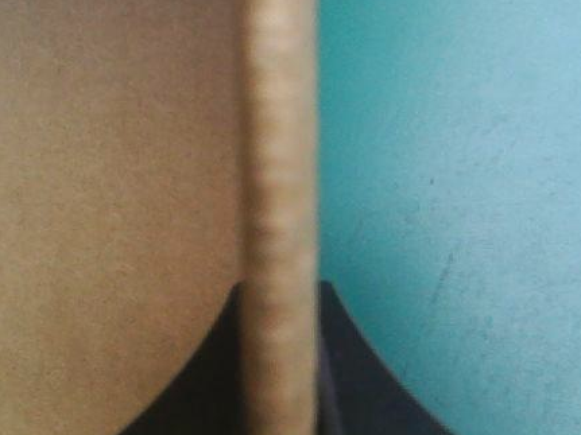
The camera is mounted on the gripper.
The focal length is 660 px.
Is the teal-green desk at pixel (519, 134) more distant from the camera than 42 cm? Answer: No
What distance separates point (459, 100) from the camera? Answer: 34 cm
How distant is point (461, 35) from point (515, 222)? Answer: 10 cm
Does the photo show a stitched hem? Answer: No
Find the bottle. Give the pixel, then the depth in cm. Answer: Bottle not visible
